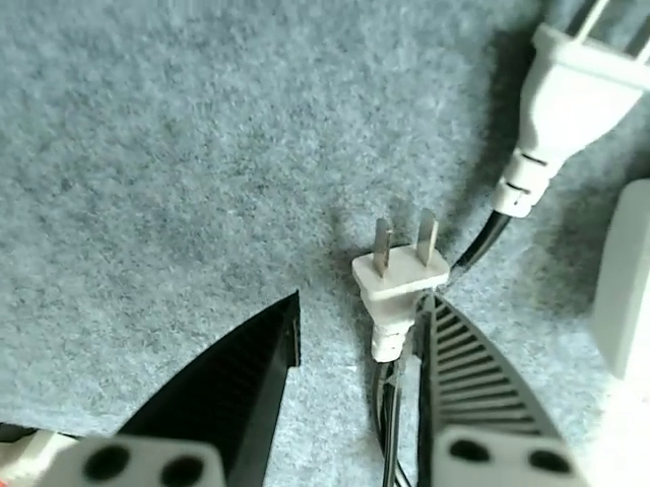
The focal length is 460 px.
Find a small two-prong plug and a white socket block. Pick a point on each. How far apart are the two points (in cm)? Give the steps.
Small two-prong plug: pixel (401, 277), depth ≈ 11.8 cm
White socket block: pixel (622, 275), depth ≈ 11.1 cm
Difference across the image ≈ 5.2 cm
Depth difference = 11.8 - 11.1 = 0.7 cm
Total distance = √(difference across the image² + depth difference²) = √(5.2² + 0.7²) = 5.2 cm
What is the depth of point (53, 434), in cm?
20.6
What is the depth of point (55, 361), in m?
0.175
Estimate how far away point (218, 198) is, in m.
0.125
